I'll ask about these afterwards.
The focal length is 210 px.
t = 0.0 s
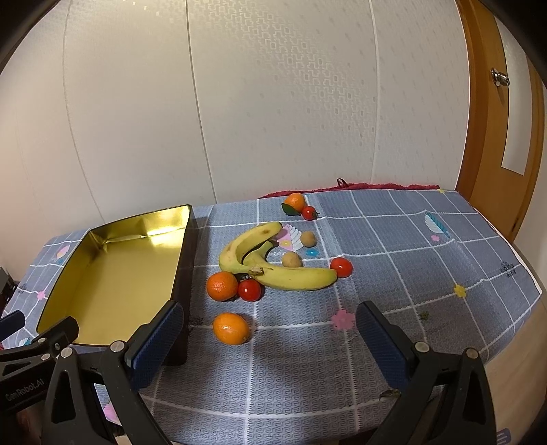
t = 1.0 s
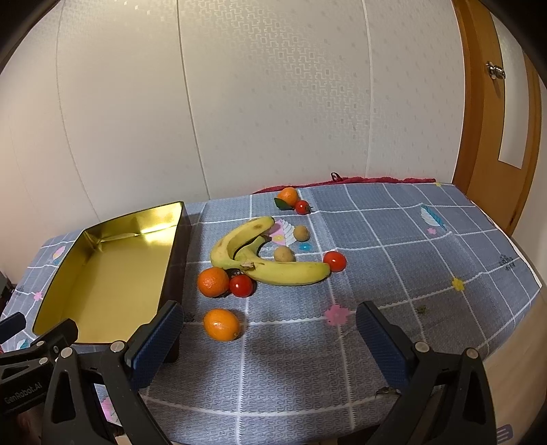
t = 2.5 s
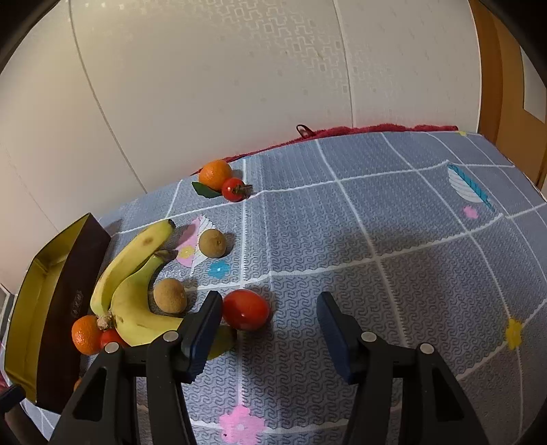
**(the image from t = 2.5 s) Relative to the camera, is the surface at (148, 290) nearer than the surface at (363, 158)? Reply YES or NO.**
YES.

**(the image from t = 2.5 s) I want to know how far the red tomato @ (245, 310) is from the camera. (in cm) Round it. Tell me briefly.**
Somewhere near 12 cm.

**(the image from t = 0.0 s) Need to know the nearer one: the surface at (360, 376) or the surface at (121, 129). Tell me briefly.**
The surface at (360, 376), it seems.

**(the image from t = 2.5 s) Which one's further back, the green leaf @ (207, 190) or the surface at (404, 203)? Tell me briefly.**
The green leaf @ (207, 190), by depth.

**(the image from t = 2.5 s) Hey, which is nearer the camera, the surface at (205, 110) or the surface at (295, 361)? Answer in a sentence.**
The surface at (295, 361) is closer.

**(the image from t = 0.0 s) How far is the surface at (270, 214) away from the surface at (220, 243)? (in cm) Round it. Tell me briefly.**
Best guess: 12 cm.

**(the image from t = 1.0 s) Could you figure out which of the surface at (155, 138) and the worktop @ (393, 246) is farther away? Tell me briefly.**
The surface at (155, 138).

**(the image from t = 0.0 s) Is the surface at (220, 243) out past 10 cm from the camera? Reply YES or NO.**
YES.

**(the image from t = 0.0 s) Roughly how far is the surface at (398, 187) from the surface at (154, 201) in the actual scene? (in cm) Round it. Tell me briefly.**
Best guess: 65 cm.

